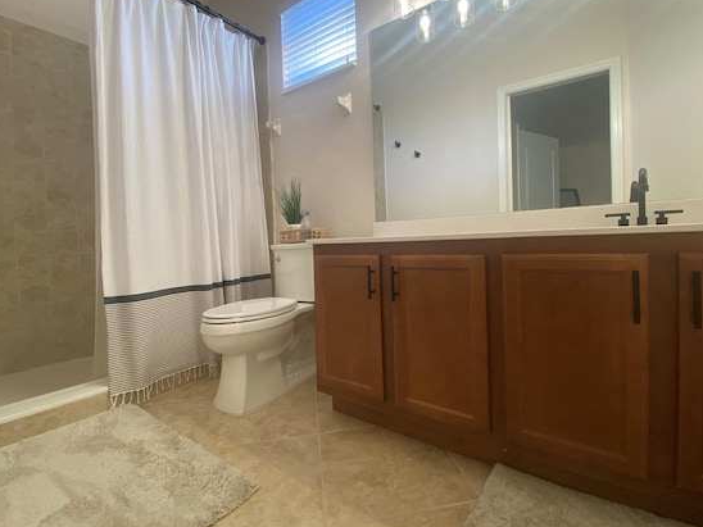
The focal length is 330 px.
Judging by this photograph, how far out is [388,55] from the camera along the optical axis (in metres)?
1.82

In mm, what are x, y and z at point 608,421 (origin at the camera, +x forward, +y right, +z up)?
(895, 708, -430)

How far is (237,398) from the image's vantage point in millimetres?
1617

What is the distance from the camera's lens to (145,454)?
131 cm

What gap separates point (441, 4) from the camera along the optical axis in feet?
5.30

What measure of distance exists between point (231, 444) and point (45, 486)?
57 centimetres

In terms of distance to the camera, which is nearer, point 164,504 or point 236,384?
point 164,504

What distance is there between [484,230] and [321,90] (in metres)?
1.42

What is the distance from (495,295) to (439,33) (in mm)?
1442

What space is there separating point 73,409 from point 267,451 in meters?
0.97

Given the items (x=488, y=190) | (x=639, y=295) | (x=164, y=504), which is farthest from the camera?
(x=488, y=190)

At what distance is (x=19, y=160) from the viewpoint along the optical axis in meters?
2.20

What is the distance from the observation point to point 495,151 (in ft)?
4.97

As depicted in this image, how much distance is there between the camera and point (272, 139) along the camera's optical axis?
2.44m

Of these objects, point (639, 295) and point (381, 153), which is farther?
point (381, 153)

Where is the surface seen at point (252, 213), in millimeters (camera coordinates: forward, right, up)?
(2292, -683, 354)

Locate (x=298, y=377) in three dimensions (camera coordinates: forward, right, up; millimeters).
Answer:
(1965, -305, -661)

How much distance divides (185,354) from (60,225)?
142 cm

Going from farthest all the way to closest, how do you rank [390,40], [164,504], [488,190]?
1. [390,40]
2. [488,190]
3. [164,504]

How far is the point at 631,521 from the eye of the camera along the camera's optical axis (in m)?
0.91

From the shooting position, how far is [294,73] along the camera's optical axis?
89.3 inches

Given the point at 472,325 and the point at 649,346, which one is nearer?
the point at 649,346

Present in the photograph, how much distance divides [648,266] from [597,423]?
1.49ft
